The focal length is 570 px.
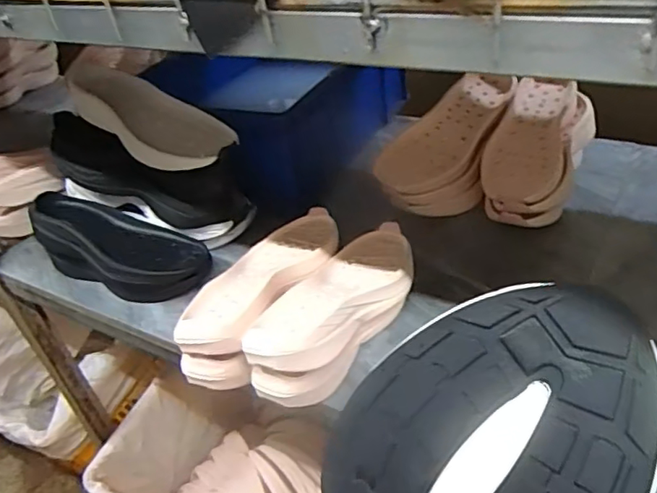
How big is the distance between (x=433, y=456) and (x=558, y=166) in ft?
1.85

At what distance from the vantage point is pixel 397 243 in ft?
2.30

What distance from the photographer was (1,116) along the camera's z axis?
1.51m

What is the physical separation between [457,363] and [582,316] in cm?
5.5

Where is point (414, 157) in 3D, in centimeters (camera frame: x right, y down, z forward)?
(12.1, -12.4, 79.6)

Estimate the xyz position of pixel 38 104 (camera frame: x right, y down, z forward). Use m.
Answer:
(-0.758, -0.371, 1.494)

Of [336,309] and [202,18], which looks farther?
[336,309]

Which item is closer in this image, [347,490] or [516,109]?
[347,490]

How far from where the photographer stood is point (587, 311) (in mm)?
231

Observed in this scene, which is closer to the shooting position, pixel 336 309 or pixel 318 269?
pixel 336 309

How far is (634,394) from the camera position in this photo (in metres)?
0.21

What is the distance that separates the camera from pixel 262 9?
0.33 metres

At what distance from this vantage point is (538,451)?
225 millimetres

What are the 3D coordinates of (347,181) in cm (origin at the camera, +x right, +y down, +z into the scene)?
(2.8, -9.7, 84.9)

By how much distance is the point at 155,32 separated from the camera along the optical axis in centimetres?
38.8

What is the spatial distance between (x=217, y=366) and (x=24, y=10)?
35.7cm

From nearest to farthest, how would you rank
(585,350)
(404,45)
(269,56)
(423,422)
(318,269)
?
1. (585,350)
2. (423,422)
3. (404,45)
4. (269,56)
5. (318,269)

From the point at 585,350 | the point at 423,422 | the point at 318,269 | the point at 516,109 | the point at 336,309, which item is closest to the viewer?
the point at 585,350

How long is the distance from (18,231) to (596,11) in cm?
91.8

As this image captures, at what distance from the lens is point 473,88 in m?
0.85

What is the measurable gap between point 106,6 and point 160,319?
0.42 meters

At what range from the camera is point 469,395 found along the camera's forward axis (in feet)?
0.79

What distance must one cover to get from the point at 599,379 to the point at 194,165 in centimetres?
57.5
